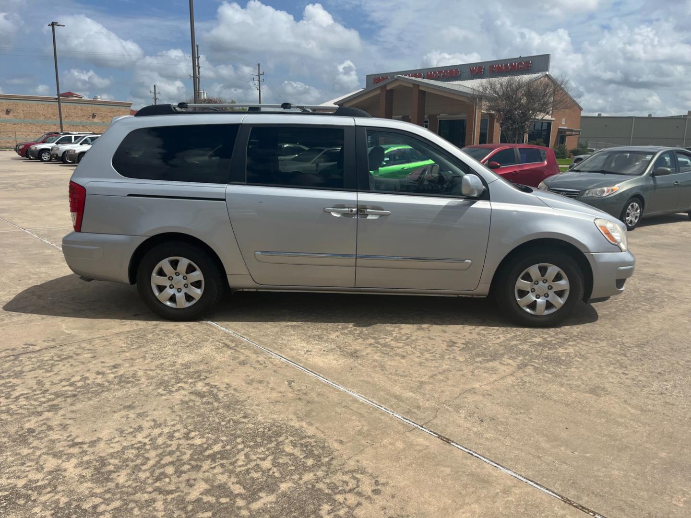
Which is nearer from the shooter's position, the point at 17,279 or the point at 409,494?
the point at 409,494

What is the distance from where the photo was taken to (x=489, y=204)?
4.55 m

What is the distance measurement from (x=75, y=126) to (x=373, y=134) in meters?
71.6

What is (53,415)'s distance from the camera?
10.3 ft

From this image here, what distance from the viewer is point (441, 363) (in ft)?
13.0

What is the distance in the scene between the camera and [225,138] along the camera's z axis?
4.60 m

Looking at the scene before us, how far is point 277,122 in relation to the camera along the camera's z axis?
4.60 metres

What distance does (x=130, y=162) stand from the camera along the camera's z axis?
4.66 metres

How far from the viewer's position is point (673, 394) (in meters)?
3.56

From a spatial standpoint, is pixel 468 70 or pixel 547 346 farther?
pixel 468 70

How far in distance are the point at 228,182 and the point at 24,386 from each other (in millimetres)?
2156

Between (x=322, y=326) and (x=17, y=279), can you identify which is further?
(x=17, y=279)

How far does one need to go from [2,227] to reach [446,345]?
28.2ft

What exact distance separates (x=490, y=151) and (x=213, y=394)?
10.6 m

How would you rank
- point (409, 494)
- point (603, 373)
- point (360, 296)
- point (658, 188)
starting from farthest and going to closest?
point (658, 188) → point (360, 296) → point (603, 373) → point (409, 494)

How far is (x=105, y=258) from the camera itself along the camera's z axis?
466 centimetres

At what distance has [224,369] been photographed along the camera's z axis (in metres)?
3.78

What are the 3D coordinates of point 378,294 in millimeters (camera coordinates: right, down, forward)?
(327, 346, 5164)

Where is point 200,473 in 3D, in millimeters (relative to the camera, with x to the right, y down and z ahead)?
(-724, 1075, 2637)

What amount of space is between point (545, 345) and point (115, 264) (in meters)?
3.76

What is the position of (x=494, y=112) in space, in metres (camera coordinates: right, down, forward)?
(10.27, -10.14, 36.44)

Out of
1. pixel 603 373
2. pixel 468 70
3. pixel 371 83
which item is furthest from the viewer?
pixel 371 83

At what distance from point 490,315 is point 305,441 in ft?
8.99
